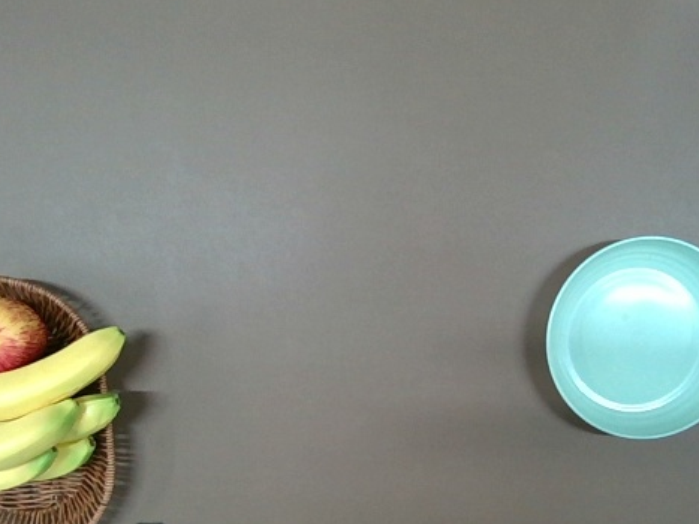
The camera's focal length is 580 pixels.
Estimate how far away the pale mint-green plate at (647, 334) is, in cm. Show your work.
Actual span ~ 19.8 cm
Opposite edges: (647, 237), (647, 437)
Span in pixels = 437 - 237 = 200 px
Depth = focal length * actual span / span in pixels = 580 * 19.8 / 200 = 57.4 cm
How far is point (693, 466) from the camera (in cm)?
59.9
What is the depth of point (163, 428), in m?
0.589
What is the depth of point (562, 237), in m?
0.575
